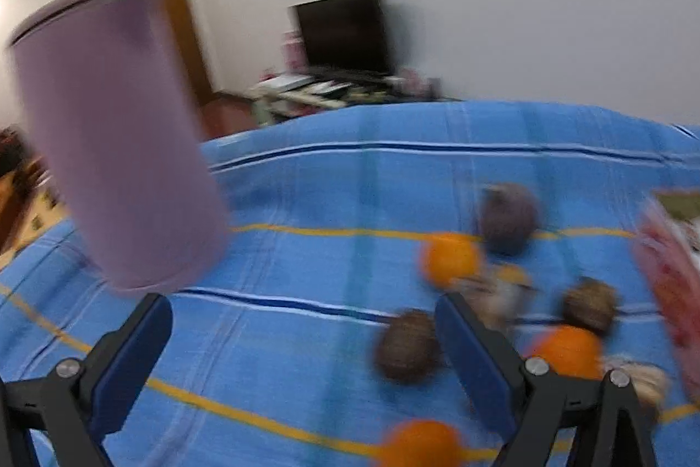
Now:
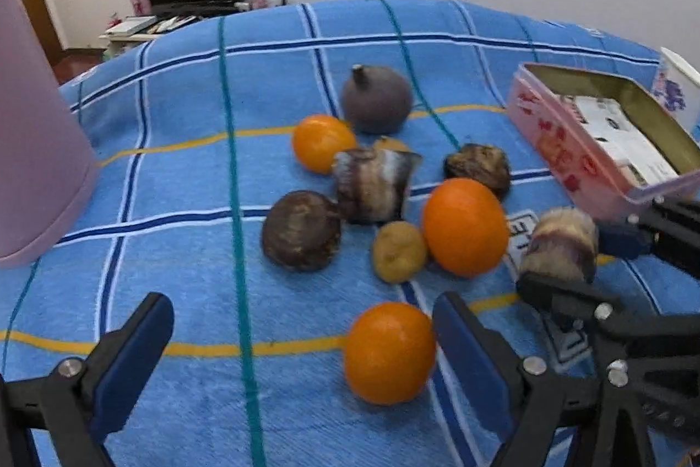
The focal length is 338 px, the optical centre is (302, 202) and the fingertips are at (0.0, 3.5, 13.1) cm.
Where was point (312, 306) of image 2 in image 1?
[399, 418]
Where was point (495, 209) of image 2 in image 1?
[591, 353]
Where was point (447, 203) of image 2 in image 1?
[547, 349]
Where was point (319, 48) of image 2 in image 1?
[460, 155]
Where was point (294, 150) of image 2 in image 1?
[419, 262]
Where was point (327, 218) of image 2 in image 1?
[432, 340]
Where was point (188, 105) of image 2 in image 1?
[327, 192]
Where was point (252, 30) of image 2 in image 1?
[398, 126]
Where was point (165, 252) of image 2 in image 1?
[276, 333]
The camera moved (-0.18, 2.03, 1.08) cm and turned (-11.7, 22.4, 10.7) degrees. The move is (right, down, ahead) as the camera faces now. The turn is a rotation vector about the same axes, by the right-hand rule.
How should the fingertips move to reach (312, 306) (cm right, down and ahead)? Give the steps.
In image 1: (399, 418)
Lens distortion: too large to triangulate
Estimated depth ≈ 15.2 cm
Right of the camera = (x - centre x) * depth / focal length = (312 - 302) * 15.2 / 338 = 0.4 cm
Down from the camera = (y - centre y) * depth / focal length = (306 - 202) * 15.2 / 338 = 4.7 cm
Offset = (right, down, depth) - fingertips = (0.4, 4.7, 15.2) - (0.0, 3.5, 13.1) = (0.4, 1.2, 2.1) cm
Between the fingers? no
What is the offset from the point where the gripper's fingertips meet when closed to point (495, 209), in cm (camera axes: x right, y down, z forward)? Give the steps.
In image 1: (591, 353)
Lens distortion: too large to triangulate
Estimated depth ≈ 13.5 cm
Right of the camera ≈ 8.8 cm
Down from the camera ≈ 0.3 cm
Offset = (right, down, depth) - fingertips = (8.8, 0.3, 13.5) - (0.0, 3.5, 13.1) = (8.8, -3.2, 0.4) cm
Between the fingers? no
